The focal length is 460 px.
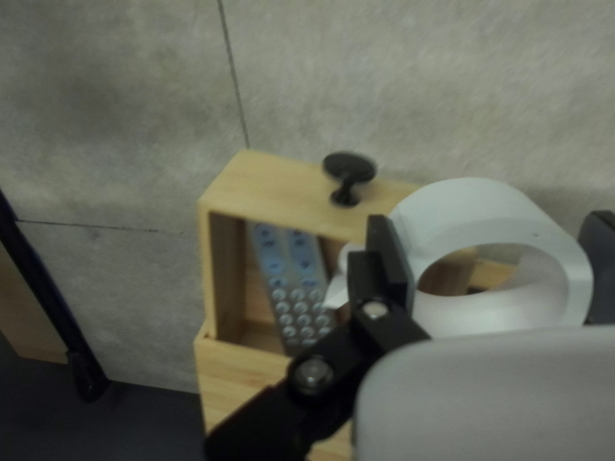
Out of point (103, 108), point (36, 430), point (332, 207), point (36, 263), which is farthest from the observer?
point (36, 430)

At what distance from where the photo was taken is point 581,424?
65 millimetres

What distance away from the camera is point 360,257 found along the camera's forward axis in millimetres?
140

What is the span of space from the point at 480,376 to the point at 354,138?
31.9 cm

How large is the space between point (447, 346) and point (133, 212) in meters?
0.472

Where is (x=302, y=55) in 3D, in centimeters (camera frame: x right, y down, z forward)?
(-0.3, -13.1, 34.6)

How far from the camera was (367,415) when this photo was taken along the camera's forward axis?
72 mm

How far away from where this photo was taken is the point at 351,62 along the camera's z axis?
13.36 inches

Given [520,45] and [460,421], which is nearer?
[460,421]

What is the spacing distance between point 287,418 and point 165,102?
0.363 m

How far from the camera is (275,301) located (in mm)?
350

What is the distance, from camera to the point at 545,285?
175mm

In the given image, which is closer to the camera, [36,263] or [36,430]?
[36,263]

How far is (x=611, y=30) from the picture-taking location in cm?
28.3

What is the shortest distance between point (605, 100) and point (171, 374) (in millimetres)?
646

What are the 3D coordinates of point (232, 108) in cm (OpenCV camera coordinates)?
(-6.3, -10.2, 38.9)

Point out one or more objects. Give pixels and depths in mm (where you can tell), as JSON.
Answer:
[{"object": "round black knob", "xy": [349, 171], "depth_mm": 258}, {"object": "white ring", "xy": [470, 204]}, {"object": "open drawer", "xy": [289, 184], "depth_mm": 290}, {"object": "grey-blue button panel", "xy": [303, 295], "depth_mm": 340}]

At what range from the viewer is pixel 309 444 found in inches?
3.90
